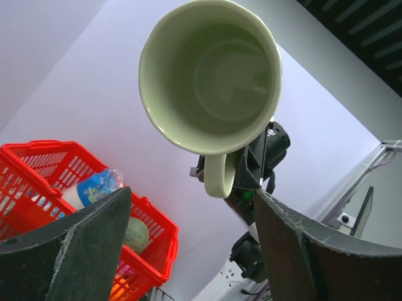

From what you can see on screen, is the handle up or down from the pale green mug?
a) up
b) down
b) down
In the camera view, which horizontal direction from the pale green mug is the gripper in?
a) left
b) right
a) left
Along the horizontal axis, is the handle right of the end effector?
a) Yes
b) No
a) Yes
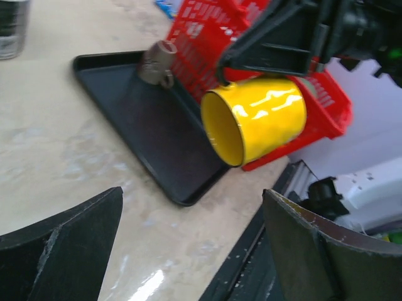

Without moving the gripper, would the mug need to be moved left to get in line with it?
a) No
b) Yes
b) Yes
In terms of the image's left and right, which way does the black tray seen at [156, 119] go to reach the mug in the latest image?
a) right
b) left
a) right
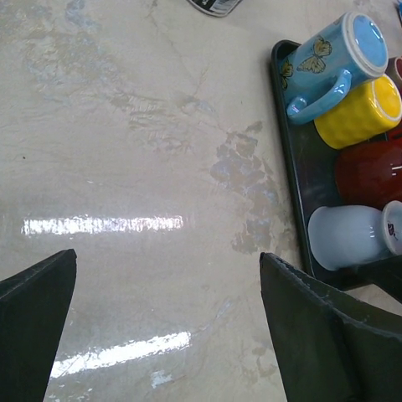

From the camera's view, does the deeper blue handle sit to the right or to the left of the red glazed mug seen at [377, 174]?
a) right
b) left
b) left
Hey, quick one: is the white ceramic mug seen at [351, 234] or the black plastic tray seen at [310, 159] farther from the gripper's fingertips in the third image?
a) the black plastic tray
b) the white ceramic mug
a) the black plastic tray
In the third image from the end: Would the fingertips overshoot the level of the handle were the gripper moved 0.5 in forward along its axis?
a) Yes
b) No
b) No
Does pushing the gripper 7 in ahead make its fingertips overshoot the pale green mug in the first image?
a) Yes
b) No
a) Yes
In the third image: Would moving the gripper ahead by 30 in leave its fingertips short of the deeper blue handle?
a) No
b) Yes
a) No
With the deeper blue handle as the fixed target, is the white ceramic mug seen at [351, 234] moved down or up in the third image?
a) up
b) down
a) up
